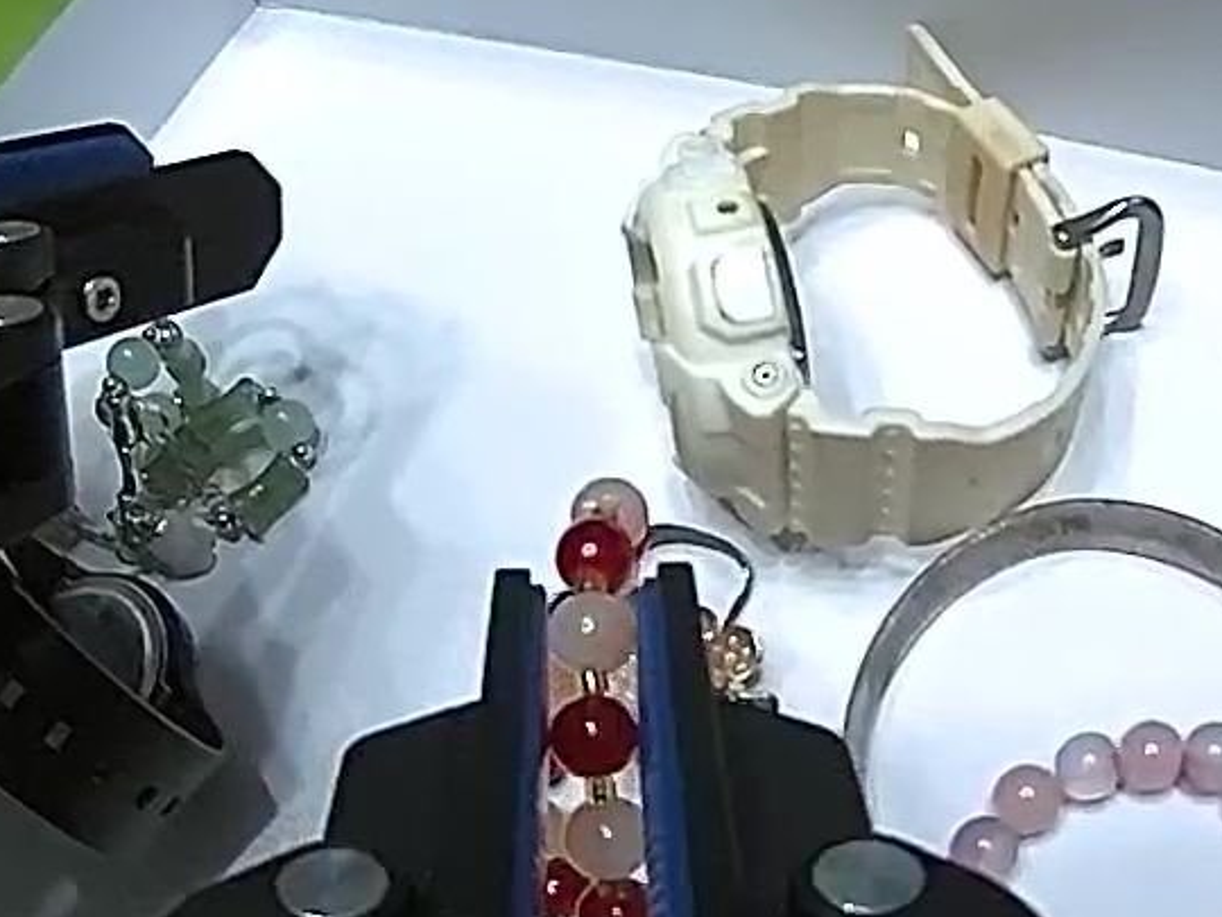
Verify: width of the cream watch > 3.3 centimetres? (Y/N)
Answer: Y
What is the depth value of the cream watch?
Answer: ~15.8 centimetres
